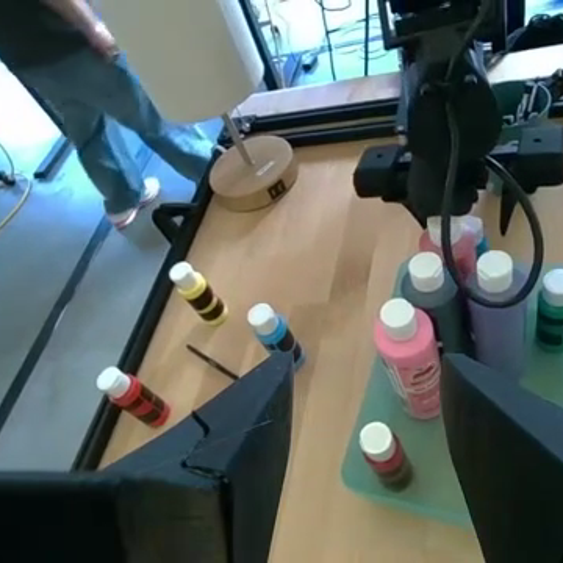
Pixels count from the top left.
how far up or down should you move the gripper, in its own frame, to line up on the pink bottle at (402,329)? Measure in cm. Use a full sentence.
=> The TCP, moving up or down in the gripper frame to center on the pink bottle at (402,329), needs to go 11.0 cm down.
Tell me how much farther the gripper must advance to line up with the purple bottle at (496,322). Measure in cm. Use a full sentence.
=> Along the gripper's pointing direction, the purple bottle at (496,322) lies ahead of the fingertips by 28.7 cm.
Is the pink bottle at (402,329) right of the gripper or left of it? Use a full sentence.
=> To center on the pink bottle at (402,329), the arm must translate right.
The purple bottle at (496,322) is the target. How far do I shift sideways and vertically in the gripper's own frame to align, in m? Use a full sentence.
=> Aligning the claw with the purple bottle at (496,322) in the end effector's frame takes 0.136 m to the right and 0.115 m down.
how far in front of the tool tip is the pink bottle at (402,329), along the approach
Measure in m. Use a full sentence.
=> The pink bottle at (402,329) lies ahead of the gripper tips, along the gripper axis, by 0.263 m.
